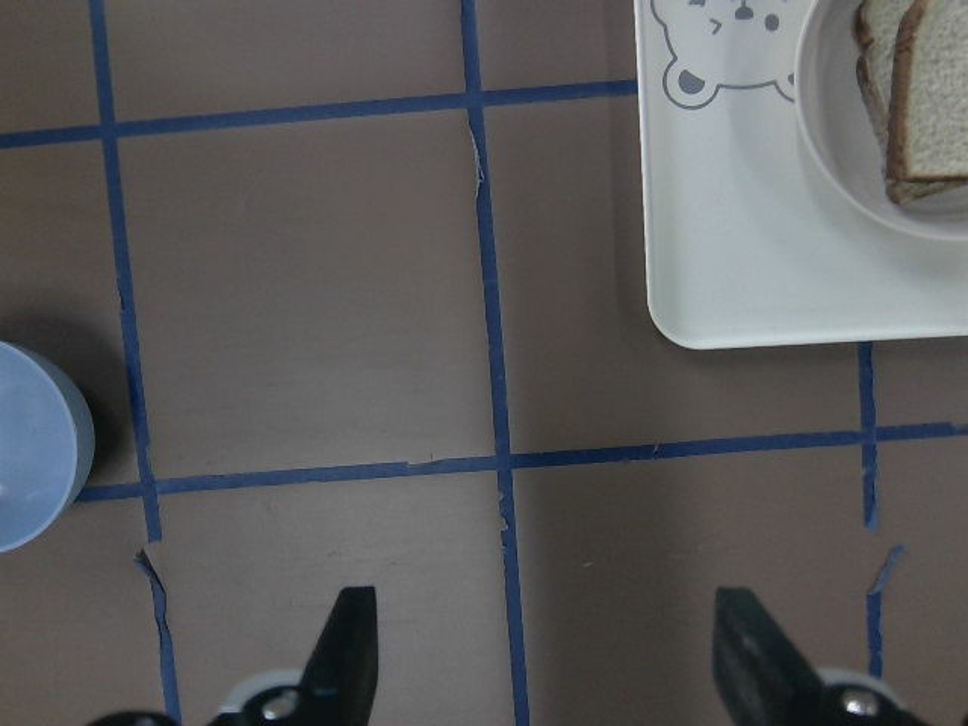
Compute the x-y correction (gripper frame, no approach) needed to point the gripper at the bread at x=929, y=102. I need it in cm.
25.0 cm right and 18.5 cm up.
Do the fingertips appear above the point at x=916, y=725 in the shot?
Yes.
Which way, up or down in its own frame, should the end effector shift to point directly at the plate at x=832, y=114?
Up.
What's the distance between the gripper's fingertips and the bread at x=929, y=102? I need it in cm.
42.0 cm.
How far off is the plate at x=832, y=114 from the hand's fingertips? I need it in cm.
42.0 cm.
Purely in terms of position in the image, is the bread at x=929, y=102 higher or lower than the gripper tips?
Higher.
